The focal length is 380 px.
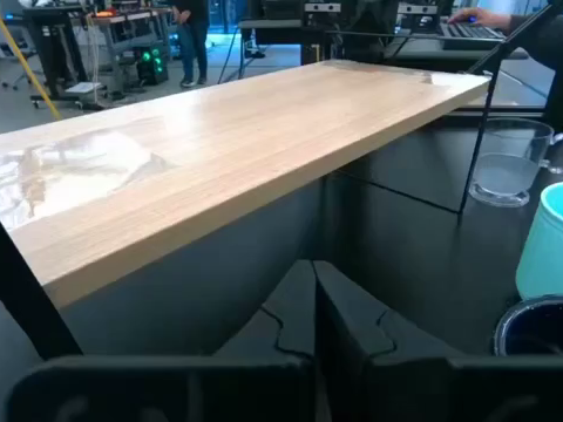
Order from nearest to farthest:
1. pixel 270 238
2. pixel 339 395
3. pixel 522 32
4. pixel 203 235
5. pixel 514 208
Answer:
pixel 339 395 → pixel 203 235 → pixel 270 238 → pixel 514 208 → pixel 522 32

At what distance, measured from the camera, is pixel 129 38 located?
4.185 m

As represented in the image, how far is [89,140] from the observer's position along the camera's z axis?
0.244 metres

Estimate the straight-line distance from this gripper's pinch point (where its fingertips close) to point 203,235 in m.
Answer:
0.070

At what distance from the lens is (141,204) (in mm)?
166

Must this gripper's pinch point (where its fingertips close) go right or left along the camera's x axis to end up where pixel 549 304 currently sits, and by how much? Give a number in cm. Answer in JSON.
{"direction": "right", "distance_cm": 12.1}

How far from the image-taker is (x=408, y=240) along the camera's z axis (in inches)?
14.93

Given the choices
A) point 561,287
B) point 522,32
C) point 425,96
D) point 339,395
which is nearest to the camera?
point 339,395

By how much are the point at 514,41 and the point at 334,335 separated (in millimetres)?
736

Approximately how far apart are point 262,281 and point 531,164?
320mm

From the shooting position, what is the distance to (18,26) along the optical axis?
3555 millimetres

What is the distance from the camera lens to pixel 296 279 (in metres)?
0.090

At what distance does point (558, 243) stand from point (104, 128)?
312mm

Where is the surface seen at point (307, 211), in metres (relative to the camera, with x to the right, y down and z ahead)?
(0.030, 0.001, 0.437)

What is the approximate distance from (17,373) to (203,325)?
0.131 meters

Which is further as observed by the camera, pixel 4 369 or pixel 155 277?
pixel 155 277

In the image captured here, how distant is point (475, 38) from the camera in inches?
40.70

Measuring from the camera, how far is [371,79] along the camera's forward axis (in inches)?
14.97

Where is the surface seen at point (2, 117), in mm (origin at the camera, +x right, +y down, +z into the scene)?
(-2392, -799, 3215)

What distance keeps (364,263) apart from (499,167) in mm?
207

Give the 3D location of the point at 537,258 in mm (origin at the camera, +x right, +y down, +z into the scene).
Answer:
(179, 33, 264)

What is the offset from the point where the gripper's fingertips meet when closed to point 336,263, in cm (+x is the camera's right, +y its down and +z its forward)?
(4.1, 2.8, 24.3)

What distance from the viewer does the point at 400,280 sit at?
329 millimetres

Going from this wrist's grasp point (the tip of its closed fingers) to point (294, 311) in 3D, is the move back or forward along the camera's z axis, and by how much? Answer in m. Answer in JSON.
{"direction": "back", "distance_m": 0.037}

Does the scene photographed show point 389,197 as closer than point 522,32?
Yes

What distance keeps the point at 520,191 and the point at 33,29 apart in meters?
4.134

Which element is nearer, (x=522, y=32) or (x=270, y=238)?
(x=270, y=238)
